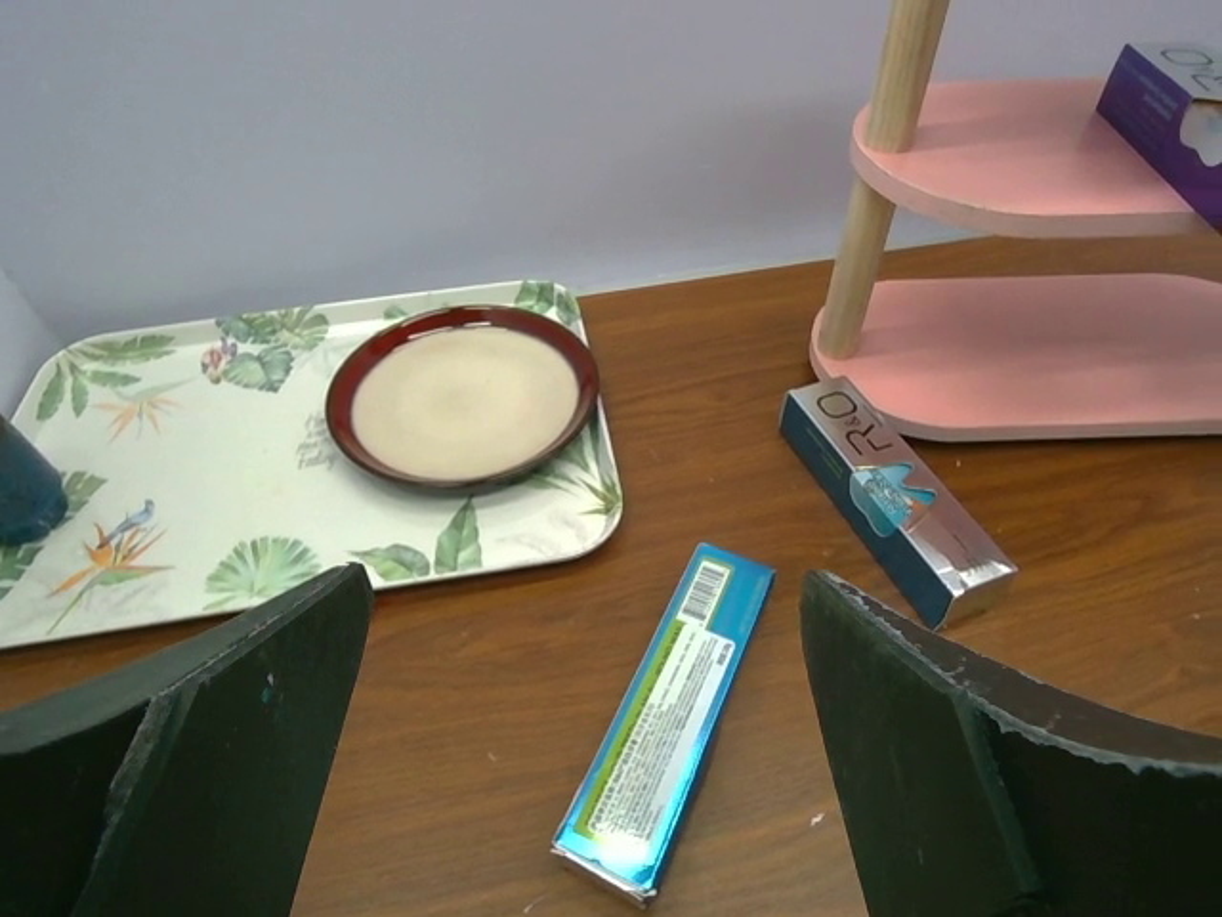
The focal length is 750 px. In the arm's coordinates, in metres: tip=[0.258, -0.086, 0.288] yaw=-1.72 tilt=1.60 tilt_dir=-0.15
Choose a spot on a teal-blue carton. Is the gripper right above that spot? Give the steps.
Teal-blue carton: pixel (617, 835)
Where the gripper would land: (622, 896)
Error right in the picture: about -0.003 m
Error up in the picture: about 0.024 m
Picture right, in the arm's axes = (cos(yaw), sin(yaw)) = (cos(-1.72), sin(-1.72)) = (-0.149, -0.989)
Picture up, in the arm's axes = (-sin(yaw), cos(yaw)) = (0.989, -0.149)
Move = error right * picture right + error up * picture up = -0.003 * (-0.149, -0.989) + 0.024 * (0.989, -0.149) = (0.024, -0.001) m
Goal = tip + move = (0.258, -0.086) + (0.024, -0.001) = (0.282, -0.087) m
Distance to move = sqrt(0.024^2 + (-0.001)^2) = 0.024 m
Lined up (within 0.02 m)? 0.024 >= 0.02, so no
